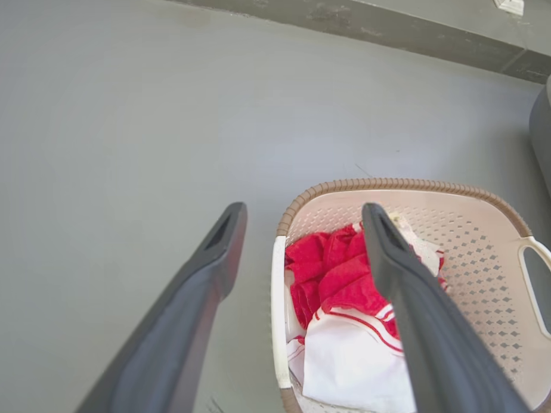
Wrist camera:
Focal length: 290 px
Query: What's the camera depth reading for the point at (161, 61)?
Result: Somewhere near 46.3 centimeters.
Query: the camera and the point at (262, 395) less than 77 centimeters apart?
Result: Yes.
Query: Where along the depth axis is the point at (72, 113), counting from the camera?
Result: 40.9 centimeters or so.
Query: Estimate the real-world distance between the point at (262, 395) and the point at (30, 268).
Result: Around 30.1 centimeters.
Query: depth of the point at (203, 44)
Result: The depth is 48.9 centimeters.
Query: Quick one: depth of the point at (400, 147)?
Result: Its depth is about 48.2 centimeters.
